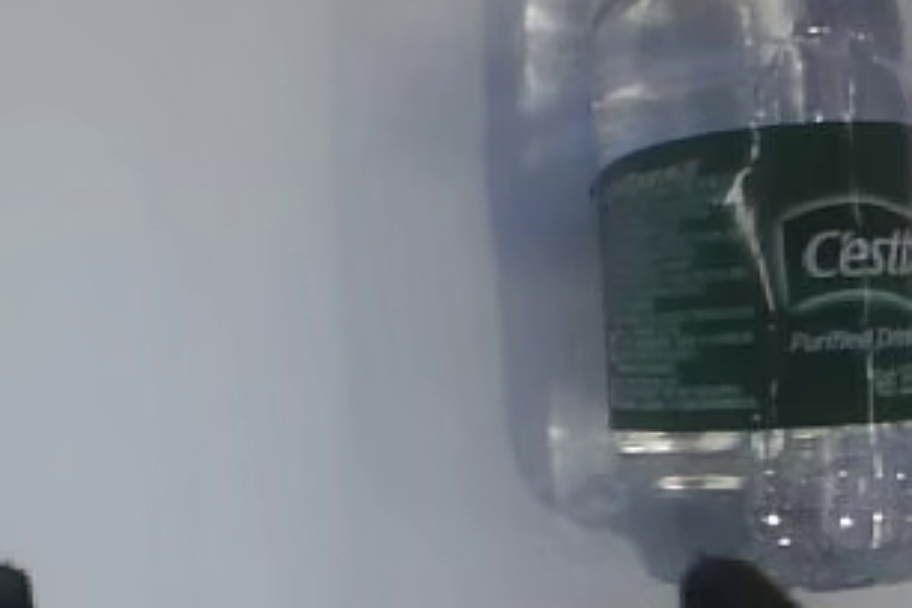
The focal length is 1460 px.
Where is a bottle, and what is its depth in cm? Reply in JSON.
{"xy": [779, 436], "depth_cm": 25.8}
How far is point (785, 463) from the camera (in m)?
0.259
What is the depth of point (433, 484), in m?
0.309
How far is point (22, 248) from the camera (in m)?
0.306
